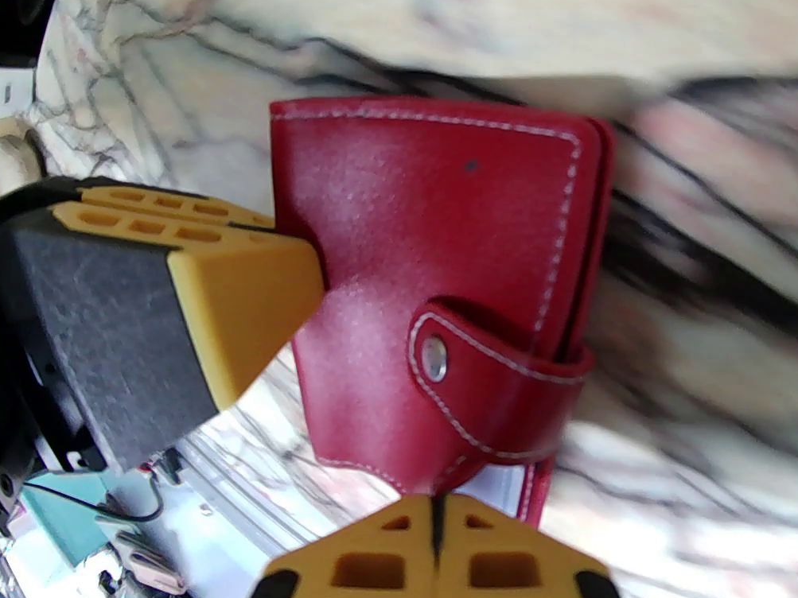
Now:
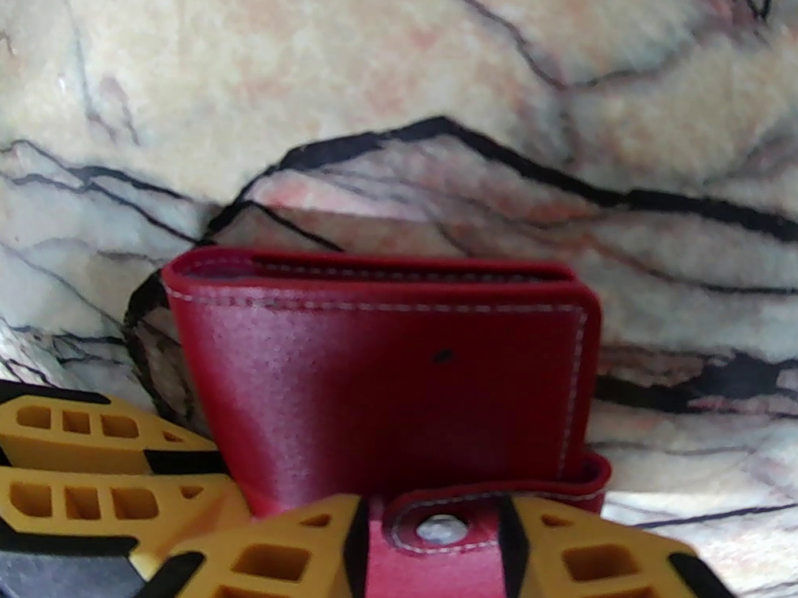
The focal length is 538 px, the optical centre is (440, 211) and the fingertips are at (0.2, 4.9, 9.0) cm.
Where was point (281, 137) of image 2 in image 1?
[663, 62]
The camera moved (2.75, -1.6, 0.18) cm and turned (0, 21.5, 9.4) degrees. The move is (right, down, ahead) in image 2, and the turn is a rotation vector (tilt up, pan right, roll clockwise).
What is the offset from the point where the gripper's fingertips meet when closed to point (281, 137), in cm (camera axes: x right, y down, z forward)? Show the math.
Match in image 1: (663, 62)
Lens distortion: too large to triangulate
Estimated depth: about 8.9 cm
Right of the camera = (x - centre x) * depth / focal length = (281 - 440) * 8.9 / 538 = -2.6 cm
Down from the camera = (y - centre y) * depth / focal length = (137 - 211) * 8.9 / 538 = -1.2 cm
From the fingertips = (right, down, depth) - fingertips = (-2.6, -1.2, 8.9) - (0.2, 4.9, 9.0) = (-2.8, -6.1, -0.1) cm
Would the fingertips close on that exact spot? no
